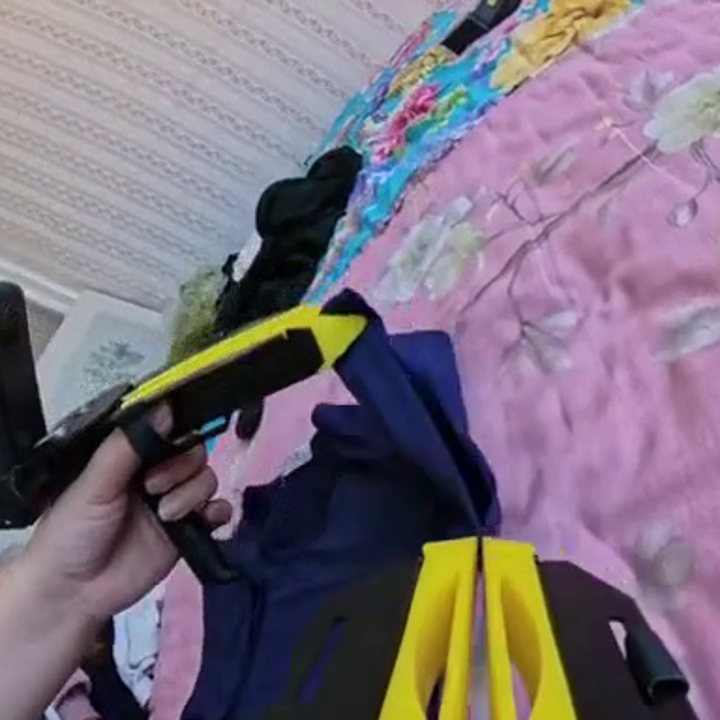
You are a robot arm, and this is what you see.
How far does the spot at pixel (246, 175) lie from the point of view of this shot? Roughly is fine.
1.9 m
Looking at this photo, what's the depth of the spot at pixel (317, 117)? Roughly is fine.
1.7 m
What's the spatial distance between the spot at pixel (239, 231) and the spot at pixel (584, 709)? Roughly is fine.
2.1 m
Which is more close to camera, the spot at pixel (239, 231) or the spot at pixel (584, 709)?
the spot at pixel (584, 709)
